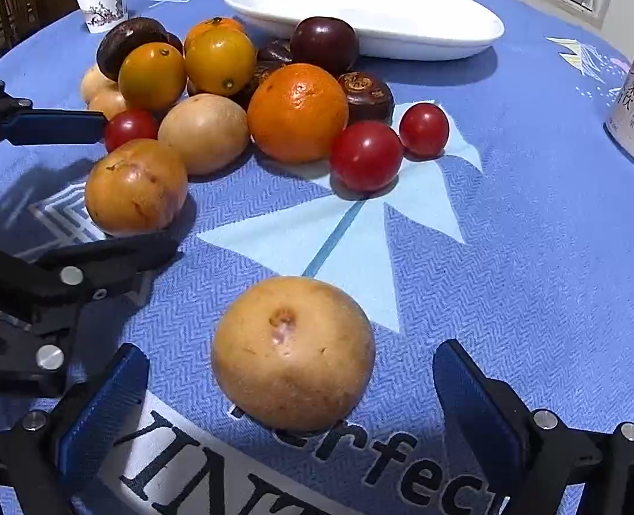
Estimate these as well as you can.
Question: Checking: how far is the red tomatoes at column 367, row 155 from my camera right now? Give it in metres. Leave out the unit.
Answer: 0.14

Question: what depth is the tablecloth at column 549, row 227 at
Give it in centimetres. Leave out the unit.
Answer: 15

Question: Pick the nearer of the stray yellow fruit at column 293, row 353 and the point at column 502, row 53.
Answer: stray yellow fruit at column 293, row 353

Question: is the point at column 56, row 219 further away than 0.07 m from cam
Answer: yes

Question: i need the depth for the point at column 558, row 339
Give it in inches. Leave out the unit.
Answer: 5

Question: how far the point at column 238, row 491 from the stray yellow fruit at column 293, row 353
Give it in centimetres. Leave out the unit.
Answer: 5

